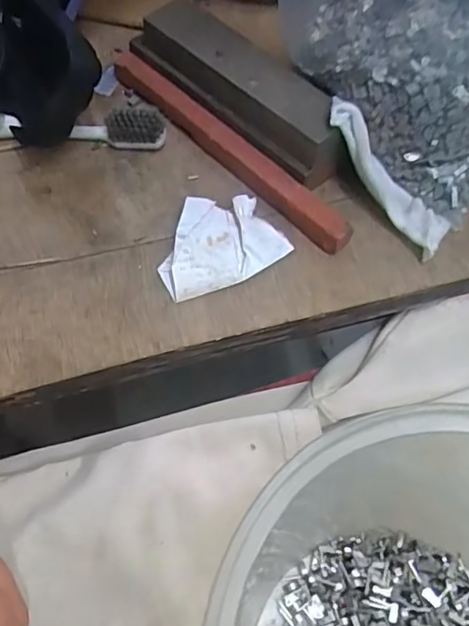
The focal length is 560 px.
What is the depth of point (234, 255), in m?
0.23
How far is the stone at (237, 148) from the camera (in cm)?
25.3
